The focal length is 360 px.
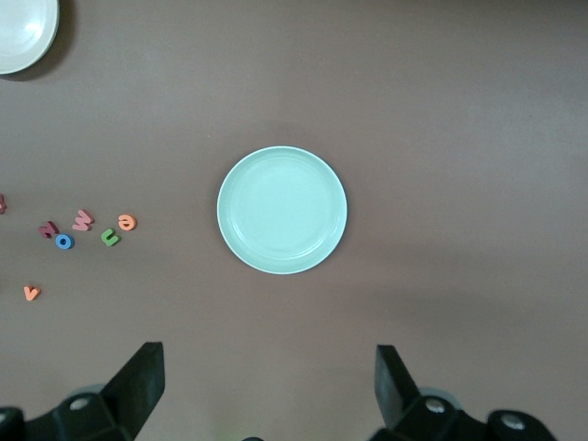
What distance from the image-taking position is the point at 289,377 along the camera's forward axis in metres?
0.63

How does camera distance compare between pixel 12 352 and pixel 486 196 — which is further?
pixel 12 352

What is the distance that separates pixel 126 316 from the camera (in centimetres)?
62.2

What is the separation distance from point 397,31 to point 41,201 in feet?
2.02

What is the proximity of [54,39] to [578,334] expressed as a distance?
0.96 m

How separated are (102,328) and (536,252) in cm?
74.1

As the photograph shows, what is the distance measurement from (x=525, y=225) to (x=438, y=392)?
32.3 centimetres

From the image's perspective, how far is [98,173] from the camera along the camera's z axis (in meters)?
0.57

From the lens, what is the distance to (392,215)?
22.50 inches

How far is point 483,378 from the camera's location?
621 millimetres

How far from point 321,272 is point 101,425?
0.51m

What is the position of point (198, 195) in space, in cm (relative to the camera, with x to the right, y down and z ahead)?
(-15.1, -4.0, 57.6)

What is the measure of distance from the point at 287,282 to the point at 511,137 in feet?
1.36

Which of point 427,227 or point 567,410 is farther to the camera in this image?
point 567,410

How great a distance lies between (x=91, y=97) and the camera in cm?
55.2

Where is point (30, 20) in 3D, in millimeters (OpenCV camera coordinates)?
(-385, -292, 527)

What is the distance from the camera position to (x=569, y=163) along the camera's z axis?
0.55 metres

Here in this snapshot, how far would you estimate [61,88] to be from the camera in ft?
1.80

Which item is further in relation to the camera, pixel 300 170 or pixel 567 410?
pixel 567 410

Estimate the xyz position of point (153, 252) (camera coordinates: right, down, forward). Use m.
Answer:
(-0.233, 0.053, 0.598)

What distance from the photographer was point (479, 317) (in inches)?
23.61
